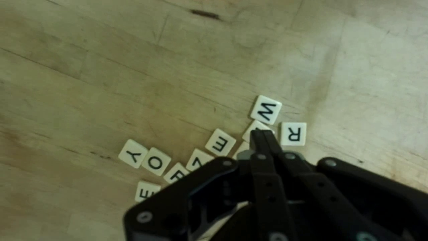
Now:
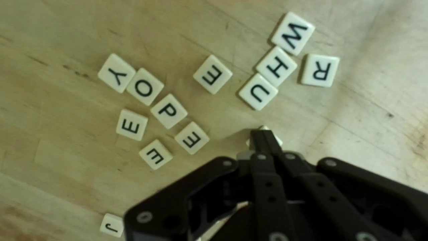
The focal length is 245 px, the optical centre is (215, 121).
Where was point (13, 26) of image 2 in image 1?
[53, 127]
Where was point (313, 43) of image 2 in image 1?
[284, 114]
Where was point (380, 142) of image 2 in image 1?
hidden
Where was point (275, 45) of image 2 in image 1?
[253, 119]
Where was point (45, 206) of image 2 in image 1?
out of view
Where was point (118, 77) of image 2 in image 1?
[134, 156]
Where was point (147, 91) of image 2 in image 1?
[158, 165]
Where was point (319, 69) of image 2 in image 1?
[292, 133]
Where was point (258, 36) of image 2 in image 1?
[240, 113]
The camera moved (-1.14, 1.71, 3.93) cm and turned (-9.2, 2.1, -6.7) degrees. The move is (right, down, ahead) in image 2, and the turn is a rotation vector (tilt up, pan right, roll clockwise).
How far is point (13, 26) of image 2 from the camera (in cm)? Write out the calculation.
In image 1: (53, 127)
Lens distortion: small
With the camera's turn undone = (53, 127) rotated by (9.2, -2.1, 6.7) degrees = (40, 67)
Disparity in y = 67 - 26 = 41 px
Pixels from centre = 67 - 121 = -54 px
Depth = (focal length * move down - pixels from centre * move ahead) / disparity = (245 * 1.71 - (-54) * 3.93) / 41 = (418.95 - (-212.22)) / 41 = 631.17 / 41 = 15.4 cm
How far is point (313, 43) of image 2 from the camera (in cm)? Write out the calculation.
In image 1: (284, 114)
Lens distortion: small
With the camera's turn undone = (284, 114) rotated by (9.2, -2.1, 6.7) degrees = (278, 82)
Disparity in y = 82 - 43 = 39 px
Pixels from centre = 82 - 121 = -39 px
Depth = (focal length * move down - pixels from centre * move ahead) / disparity = (245 * 1.71 - (-39) * 3.93) / 39 = (418.95 - (-153.27)) / 39 = 572.22 / 39 = 14.7 cm
